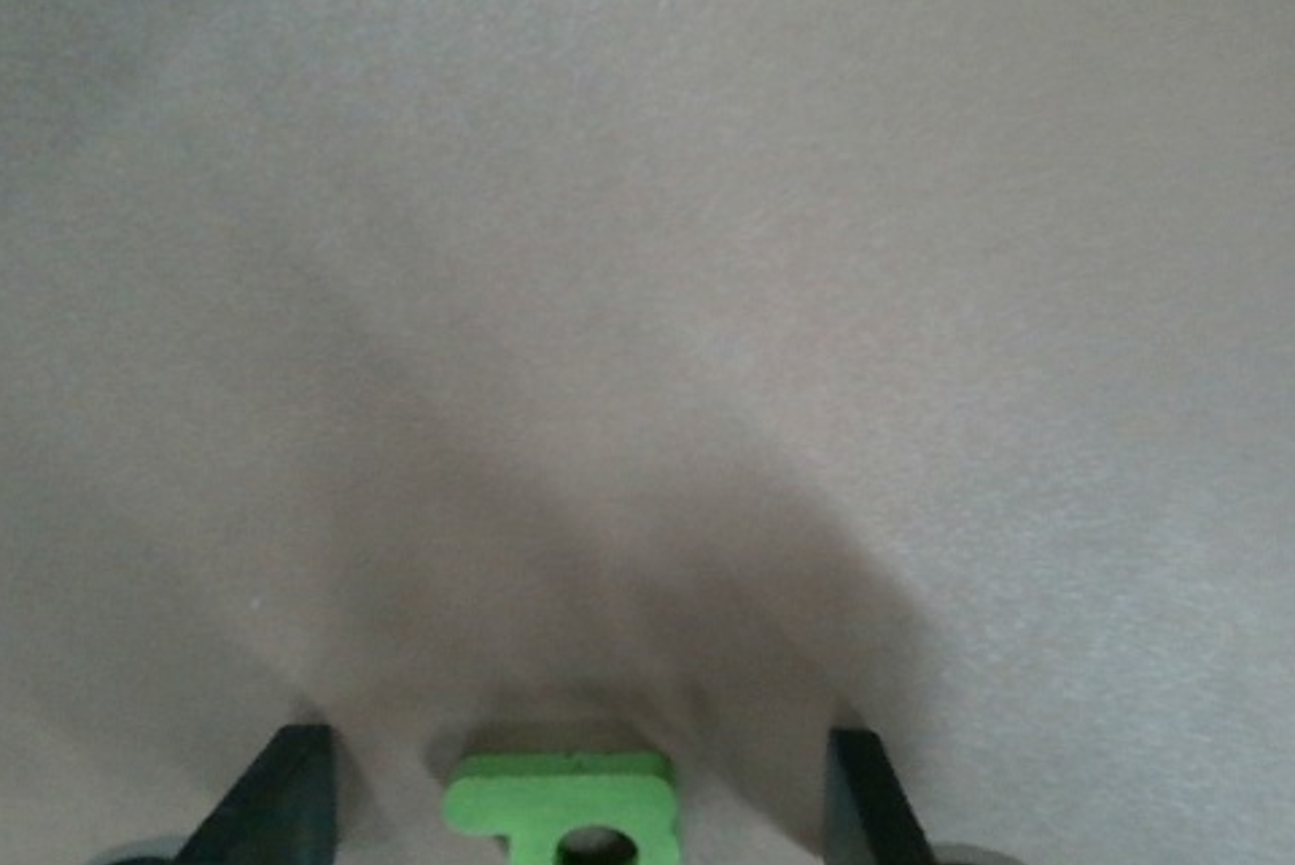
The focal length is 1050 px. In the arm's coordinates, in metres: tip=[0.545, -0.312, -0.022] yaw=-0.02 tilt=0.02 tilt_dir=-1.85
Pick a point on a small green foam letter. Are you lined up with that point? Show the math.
Small green foam letter: at (569, 834)
Going straight down, the gripper lands at: (575, 805)
Error right in the picture ~ 0.001 m
Error up in the picture ~ 0.004 m
Picture right, in the arm's axes = (cos(yaw), sin(yaw)) = (cos(-0.02), sin(-0.02)) = (1.000, -0.020)
Picture up, in the arm's axes = (-sin(yaw), cos(yaw)) = (0.020, 1.000)
Move = error right * picture right + error up * picture up = 0.001 * (1.000, -0.020) + 0.004 * (0.020, 1.000) = (0.001, 0.004) m
Target = tip + move = (0.545, -0.312) + (0.001, 0.004) = (0.546, -0.308) m
Length of the move = sqrt(0.001**2 + 0.004**2) = 0.004 m
Lined up (within 0.02 m)? 0.004 < 0.02, so yes
